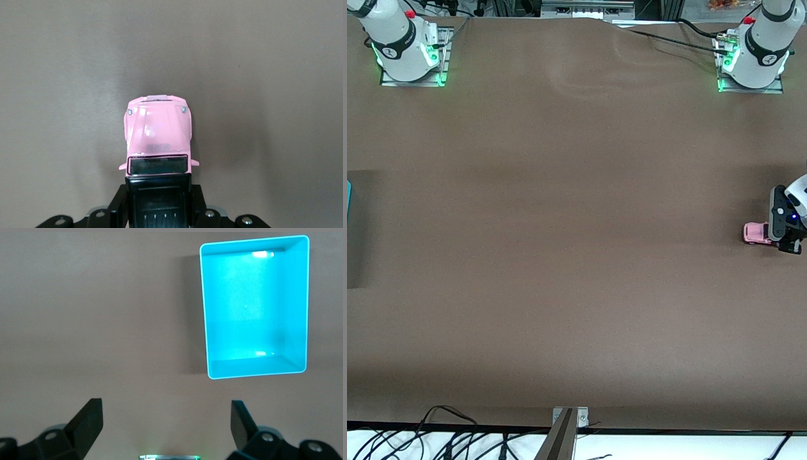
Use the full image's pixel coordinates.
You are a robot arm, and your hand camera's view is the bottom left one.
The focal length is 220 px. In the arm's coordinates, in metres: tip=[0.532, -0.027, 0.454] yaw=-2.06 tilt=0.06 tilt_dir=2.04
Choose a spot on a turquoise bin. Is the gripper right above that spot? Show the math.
Turquoise bin: pixel (255, 368)
Where the gripper would land: (182, 320)
Error right in the picture ≈ 0.183 m
Error up in the picture ≈ -0.114 m
Picture right, in the arm's axes = (cos(yaw), sin(yaw)) = (cos(-2.06), sin(-2.06)) = (-0.470, -0.883)
Picture up, in the arm's axes = (-sin(yaw), cos(yaw)) = (0.883, -0.470)
Move = error right × picture right + error up × picture up = 0.183 × (-0.470, -0.883) + (-0.114) × (0.883, -0.470) = (-0.187, -0.108) m
Target = tip + move = (0.532, -0.027) + (-0.187, -0.108) = (0.345, -0.135) m
Distance to move = √((-0.187)² + (-0.108)²) = 0.216 m
Lined up (within 0.02 m)? 0.216 ≥ 0.02, so no
